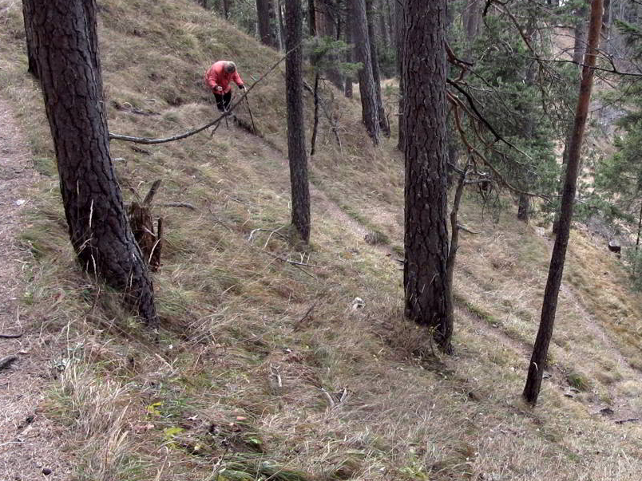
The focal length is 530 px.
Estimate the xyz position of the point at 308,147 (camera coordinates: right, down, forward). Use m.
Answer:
(-0.37, -2.81, 16.02)

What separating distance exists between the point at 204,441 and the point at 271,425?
0.56 metres

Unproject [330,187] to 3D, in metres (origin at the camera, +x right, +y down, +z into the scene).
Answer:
(0.26, -1.49, 14.75)

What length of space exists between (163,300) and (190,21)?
1503 cm

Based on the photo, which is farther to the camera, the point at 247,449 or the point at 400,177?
the point at 400,177

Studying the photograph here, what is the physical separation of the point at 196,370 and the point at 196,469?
49.8 inches

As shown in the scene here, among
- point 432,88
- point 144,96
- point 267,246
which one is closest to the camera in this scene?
point 432,88

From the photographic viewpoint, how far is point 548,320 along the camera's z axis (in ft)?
25.1

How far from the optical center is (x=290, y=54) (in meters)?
8.35

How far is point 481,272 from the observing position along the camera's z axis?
1429 centimetres

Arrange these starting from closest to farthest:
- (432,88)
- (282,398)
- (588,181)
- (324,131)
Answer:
(282,398)
(432,88)
(324,131)
(588,181)

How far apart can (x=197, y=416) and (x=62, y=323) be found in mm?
1333

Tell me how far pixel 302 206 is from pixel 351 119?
1023 centimetres

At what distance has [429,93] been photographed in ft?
21.5

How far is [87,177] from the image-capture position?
426cm

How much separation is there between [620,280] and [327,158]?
11.8m

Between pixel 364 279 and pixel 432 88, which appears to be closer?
pixel 432 88

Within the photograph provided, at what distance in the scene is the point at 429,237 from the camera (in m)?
7.14

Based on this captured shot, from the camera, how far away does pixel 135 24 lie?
52.4 ft

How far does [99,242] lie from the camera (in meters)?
4.49

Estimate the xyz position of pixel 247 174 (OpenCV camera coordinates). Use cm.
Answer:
(-170, -153, 1223)

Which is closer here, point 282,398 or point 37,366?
point 37,366

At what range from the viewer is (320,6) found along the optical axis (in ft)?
74.0
